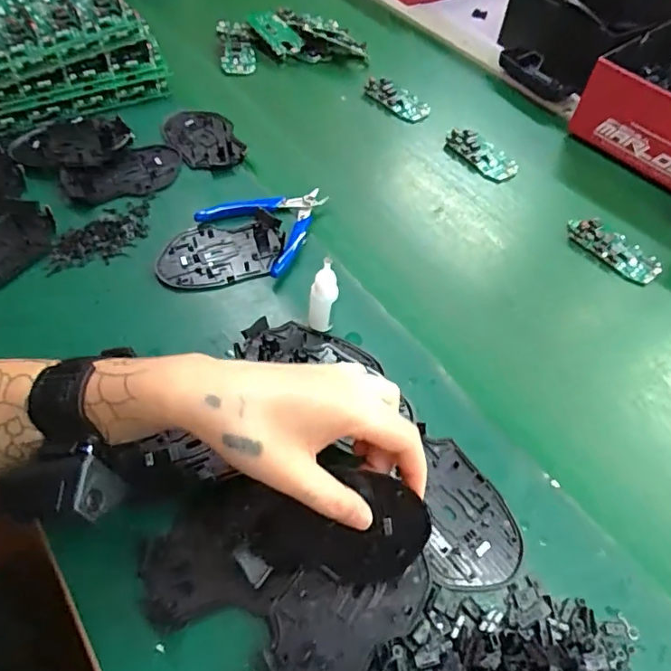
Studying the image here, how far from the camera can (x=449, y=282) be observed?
1.642ft

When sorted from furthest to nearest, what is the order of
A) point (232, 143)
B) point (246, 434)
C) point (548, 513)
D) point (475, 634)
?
point (232, 143), point (548, 513), point (475, 634), point (246, 434)

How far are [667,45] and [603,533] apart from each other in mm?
662

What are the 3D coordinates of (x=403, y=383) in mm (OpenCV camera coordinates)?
(55, 38, 420)

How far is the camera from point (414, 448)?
29.6cm

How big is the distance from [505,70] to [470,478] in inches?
23.48

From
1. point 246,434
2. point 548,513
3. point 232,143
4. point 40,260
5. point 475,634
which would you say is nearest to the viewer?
point 246,434

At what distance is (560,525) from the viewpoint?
363 mm

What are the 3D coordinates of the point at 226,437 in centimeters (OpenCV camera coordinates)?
(-5.6, 5.2, 27.5)

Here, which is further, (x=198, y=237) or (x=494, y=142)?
(x=494, y=142)

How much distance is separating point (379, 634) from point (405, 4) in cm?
87.2

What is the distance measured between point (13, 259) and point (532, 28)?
0.726 meters

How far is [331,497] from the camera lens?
28.9 cm

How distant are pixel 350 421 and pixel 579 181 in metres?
0.484

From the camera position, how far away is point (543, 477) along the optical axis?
1.266ft

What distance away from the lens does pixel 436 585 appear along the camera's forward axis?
0.335 metres

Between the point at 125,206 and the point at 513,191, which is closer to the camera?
the point at 125,206

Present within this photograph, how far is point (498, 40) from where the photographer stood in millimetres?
767

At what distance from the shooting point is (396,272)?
50.6 centimetres

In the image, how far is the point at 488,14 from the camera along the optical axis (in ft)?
2.742

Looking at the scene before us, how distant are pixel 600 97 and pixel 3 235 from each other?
2.134 feet

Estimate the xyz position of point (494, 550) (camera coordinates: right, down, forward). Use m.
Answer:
(0.105, 0.141, 0.347)

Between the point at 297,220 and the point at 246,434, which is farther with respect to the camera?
the point at 297,220
